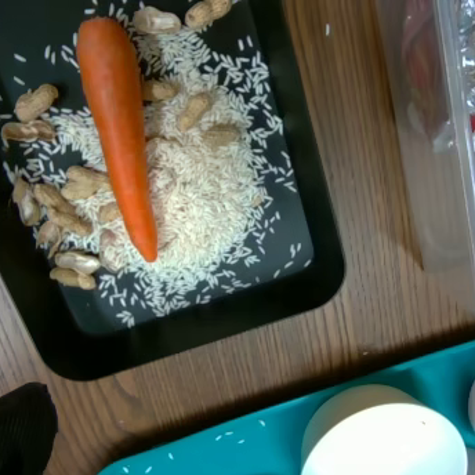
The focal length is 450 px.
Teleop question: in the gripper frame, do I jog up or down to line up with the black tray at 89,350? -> down
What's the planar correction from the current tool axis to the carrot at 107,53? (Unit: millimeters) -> 83 left, 62 up
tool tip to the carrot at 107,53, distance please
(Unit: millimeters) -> 205
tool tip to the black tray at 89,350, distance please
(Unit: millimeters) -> 226
